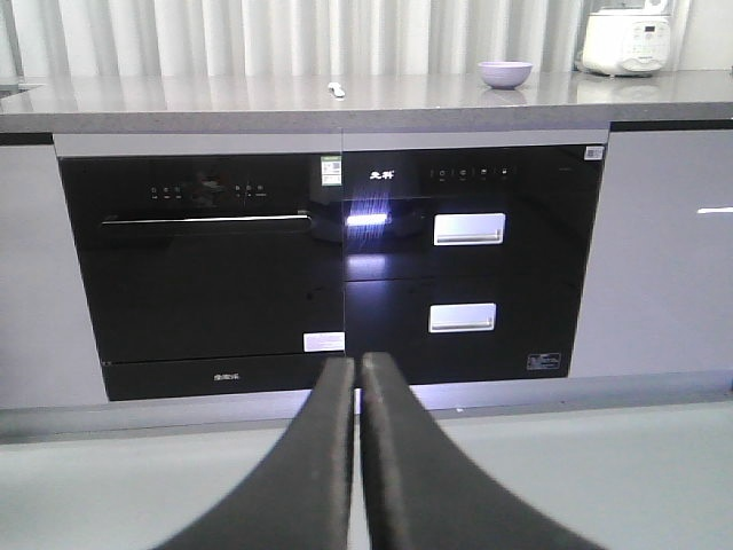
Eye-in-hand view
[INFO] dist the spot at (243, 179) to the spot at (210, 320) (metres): 0.35
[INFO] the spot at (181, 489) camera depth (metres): 1.28
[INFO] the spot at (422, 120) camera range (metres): 1.18
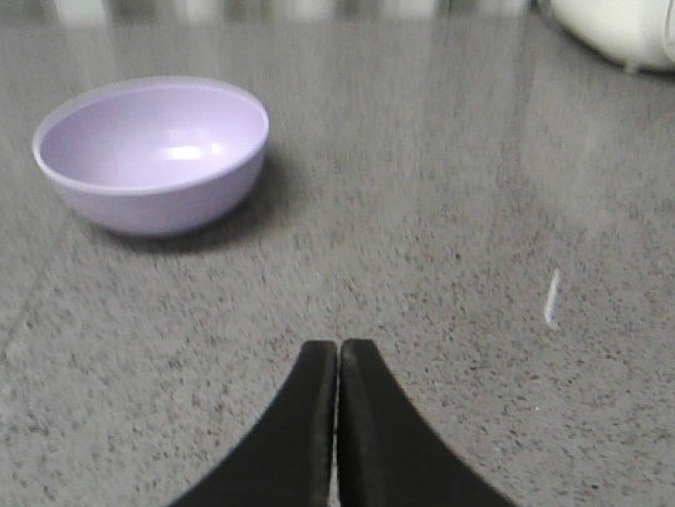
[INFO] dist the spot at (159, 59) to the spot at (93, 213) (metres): 0.27
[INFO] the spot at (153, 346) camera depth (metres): 0.31
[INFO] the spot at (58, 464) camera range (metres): 0.26
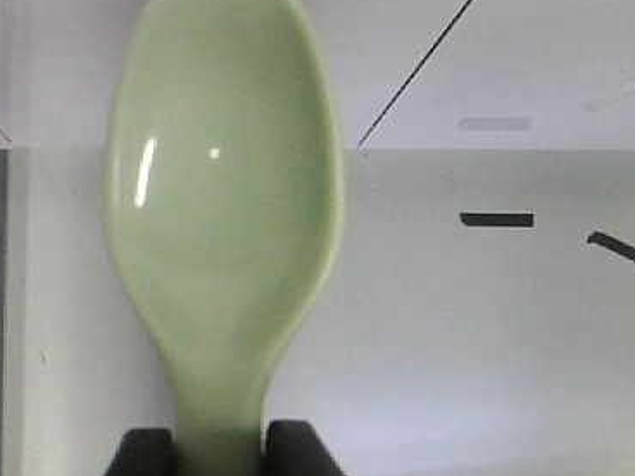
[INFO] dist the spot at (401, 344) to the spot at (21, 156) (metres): 0.56
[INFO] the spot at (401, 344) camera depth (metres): 1.13
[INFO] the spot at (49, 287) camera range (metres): 1.10
